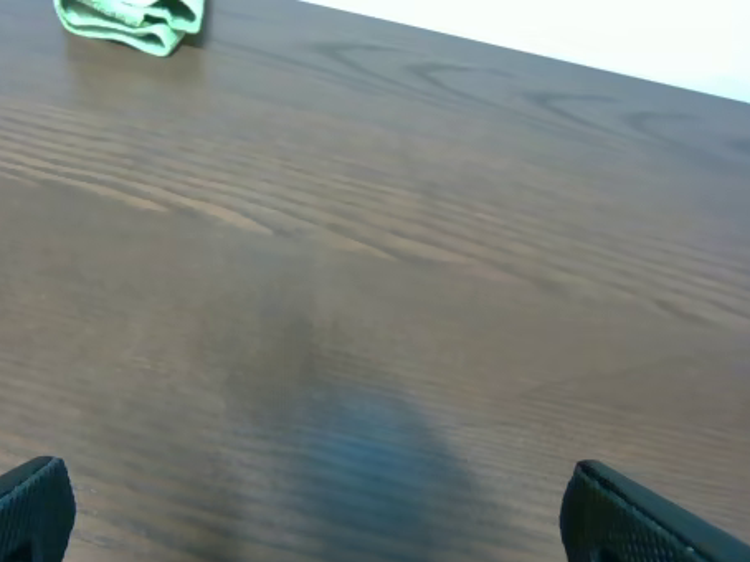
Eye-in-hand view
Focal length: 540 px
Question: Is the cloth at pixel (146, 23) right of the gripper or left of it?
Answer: Looks like left.

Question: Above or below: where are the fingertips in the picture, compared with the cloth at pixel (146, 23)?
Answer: In the picture, the fingertips are below the cloth at pixel (146, 23).

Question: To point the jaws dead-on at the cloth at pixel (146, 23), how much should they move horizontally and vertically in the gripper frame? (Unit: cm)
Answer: Shift 13.2 cm left and 8.2 cm up.

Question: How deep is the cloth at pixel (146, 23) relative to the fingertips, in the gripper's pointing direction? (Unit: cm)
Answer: Around 40.1 cm forward.

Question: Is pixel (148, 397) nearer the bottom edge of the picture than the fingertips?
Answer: No.

